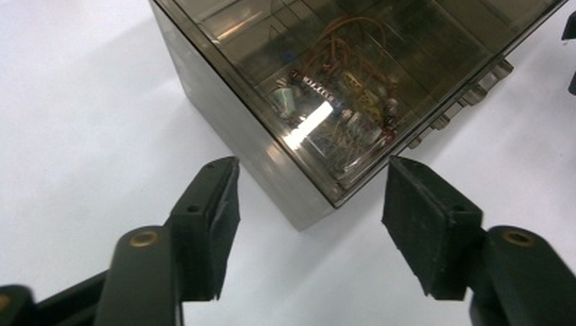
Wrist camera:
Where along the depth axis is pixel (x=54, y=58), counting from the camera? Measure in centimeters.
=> Approximately 23.4 cm
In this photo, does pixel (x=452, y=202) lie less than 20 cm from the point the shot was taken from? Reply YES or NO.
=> YES
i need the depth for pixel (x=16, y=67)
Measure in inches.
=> Approximately 9.0 in
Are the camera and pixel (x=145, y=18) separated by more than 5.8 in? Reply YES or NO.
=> YES
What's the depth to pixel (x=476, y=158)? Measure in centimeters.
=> Approximately 25.6 cm
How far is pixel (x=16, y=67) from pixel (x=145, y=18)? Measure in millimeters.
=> Approximately 102 mm
